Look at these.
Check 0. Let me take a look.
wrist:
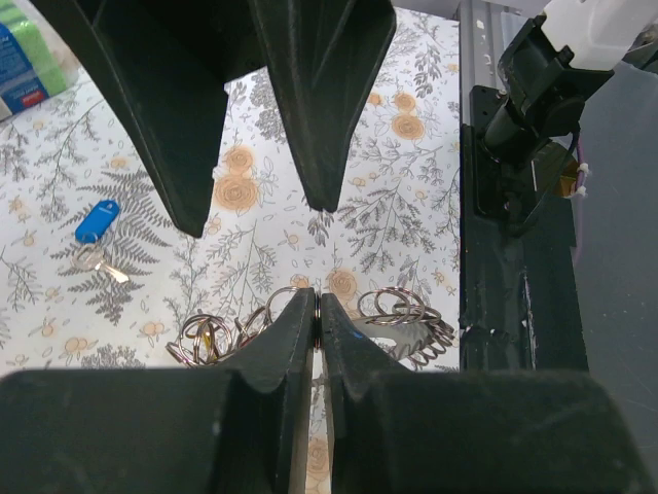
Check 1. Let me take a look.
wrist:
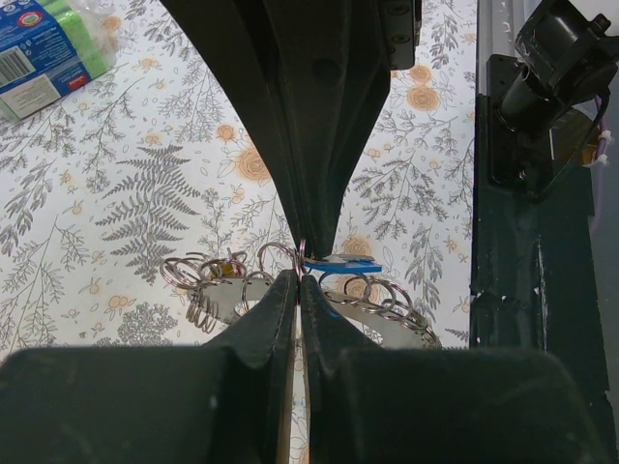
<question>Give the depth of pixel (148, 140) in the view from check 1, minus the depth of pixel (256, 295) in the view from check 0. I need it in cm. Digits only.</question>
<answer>5.5</answer>
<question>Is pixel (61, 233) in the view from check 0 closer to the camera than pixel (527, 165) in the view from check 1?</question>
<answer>Yes</answer>
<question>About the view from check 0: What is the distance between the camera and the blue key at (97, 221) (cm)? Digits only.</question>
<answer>36.8</answer>
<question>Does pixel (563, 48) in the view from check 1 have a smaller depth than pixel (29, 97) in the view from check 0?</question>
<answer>Yes</answer>
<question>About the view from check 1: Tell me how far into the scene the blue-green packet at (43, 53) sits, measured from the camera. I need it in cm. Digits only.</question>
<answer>38.7</answer>
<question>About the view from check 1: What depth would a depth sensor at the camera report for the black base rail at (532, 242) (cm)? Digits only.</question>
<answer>38.9</answer>
